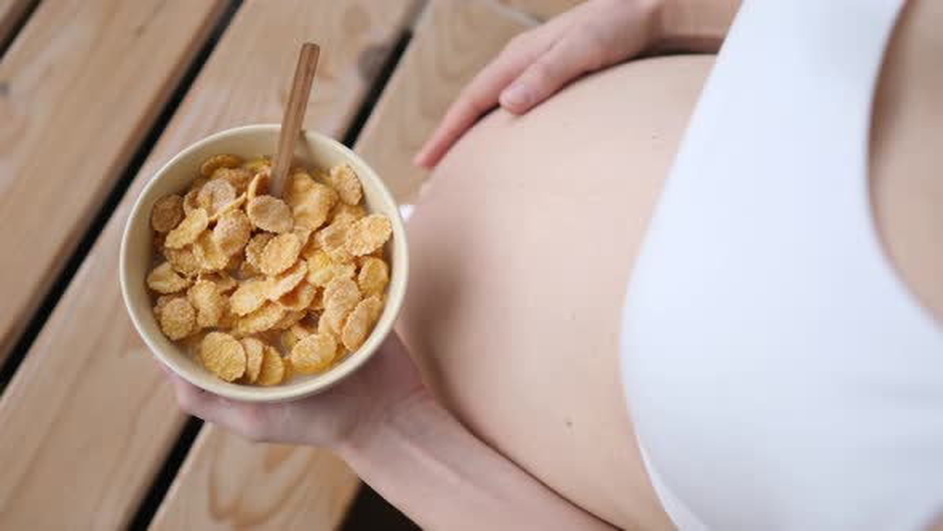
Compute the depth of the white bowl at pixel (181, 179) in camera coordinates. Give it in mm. Depth: 555 mm.
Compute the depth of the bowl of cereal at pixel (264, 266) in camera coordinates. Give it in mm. Depth: 539 mm.
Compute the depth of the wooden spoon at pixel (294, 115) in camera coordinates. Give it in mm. Depth: 537 mm.
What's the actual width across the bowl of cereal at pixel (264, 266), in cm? Probably around 13.9 cm.
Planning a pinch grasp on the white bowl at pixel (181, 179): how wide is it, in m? About 0.138 m.
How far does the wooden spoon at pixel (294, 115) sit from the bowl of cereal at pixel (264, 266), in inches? It comes to 2.9 in.
